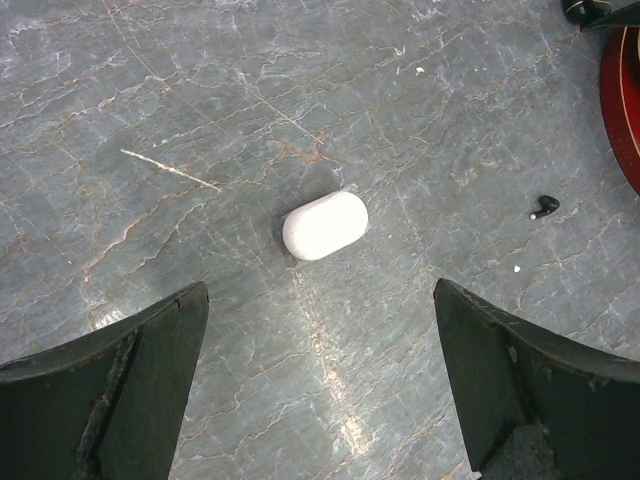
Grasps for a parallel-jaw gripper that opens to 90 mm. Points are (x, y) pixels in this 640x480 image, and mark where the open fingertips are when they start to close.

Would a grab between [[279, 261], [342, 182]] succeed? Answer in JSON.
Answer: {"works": true}

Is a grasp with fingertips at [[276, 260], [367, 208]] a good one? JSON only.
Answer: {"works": true}

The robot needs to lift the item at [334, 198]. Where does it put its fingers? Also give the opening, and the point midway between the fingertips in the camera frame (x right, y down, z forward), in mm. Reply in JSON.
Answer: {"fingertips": [[302, 190], [338, 263]], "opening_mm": 61, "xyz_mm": [-4, -11, 296]}

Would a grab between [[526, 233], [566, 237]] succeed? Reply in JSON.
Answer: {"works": false, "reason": "misses"}

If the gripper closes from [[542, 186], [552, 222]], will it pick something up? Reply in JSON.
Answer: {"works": true}

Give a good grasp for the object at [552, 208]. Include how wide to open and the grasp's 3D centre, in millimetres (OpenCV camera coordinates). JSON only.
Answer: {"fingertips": [[525, 202], [565, 208]], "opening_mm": 53, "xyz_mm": [216, -36, 382]}

